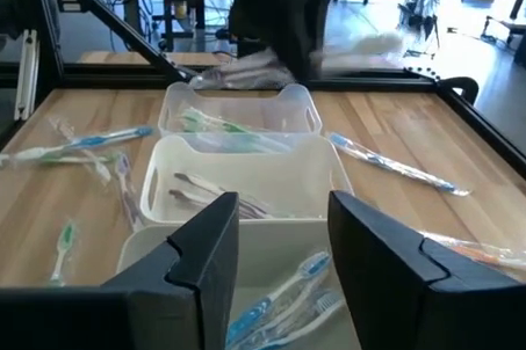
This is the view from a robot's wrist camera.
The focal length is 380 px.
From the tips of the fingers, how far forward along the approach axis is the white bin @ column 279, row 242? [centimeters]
17.9 cm.

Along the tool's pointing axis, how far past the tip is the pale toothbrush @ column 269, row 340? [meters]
0.121 m.

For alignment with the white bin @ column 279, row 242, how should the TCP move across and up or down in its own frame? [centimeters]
Right 0.9 cm, down 13.6 cm.

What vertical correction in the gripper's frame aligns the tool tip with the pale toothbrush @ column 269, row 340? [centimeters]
Down 18.3 cm.

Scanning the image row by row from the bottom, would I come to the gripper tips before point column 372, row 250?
No.

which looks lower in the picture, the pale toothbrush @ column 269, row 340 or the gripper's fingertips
The pale toothbrush @ column 269, row 340.

